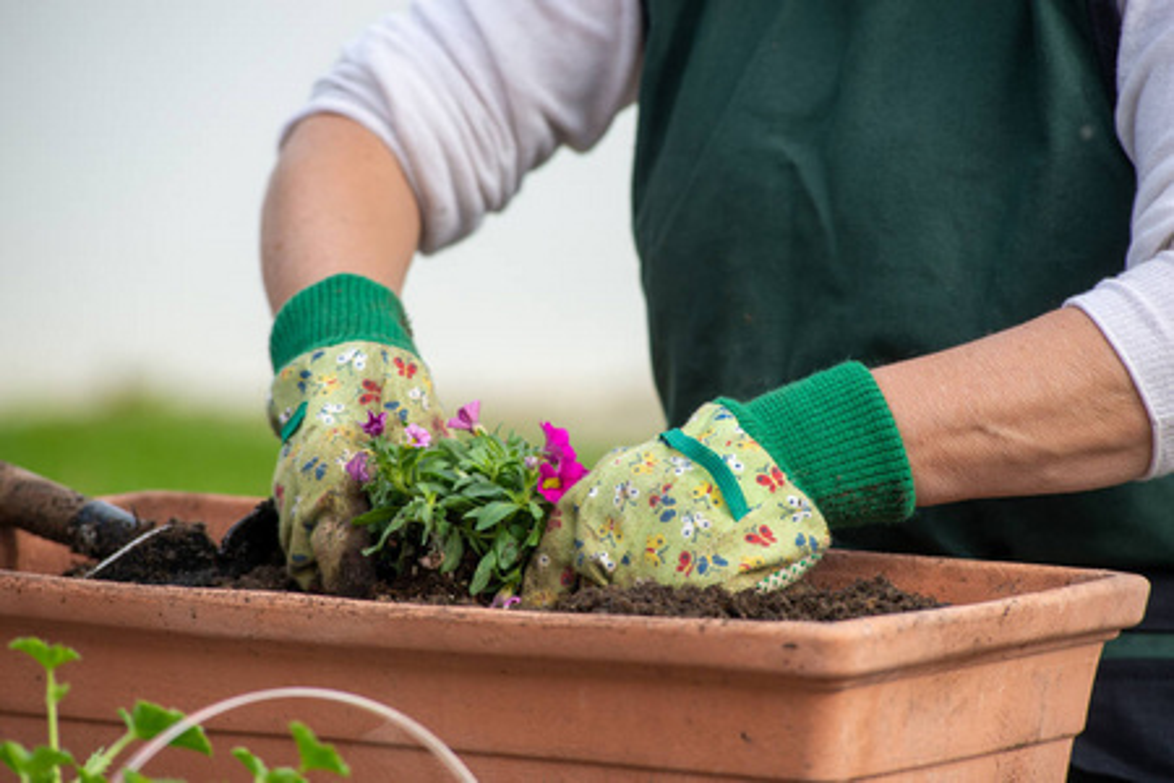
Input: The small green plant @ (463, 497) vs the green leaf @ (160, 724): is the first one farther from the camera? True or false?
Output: True
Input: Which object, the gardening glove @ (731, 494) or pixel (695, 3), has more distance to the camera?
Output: pixel (695, 3)
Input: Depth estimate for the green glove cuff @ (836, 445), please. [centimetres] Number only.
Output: 102.4
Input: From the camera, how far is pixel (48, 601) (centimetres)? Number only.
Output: 97.0
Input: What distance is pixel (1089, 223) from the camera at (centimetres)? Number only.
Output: 116.7
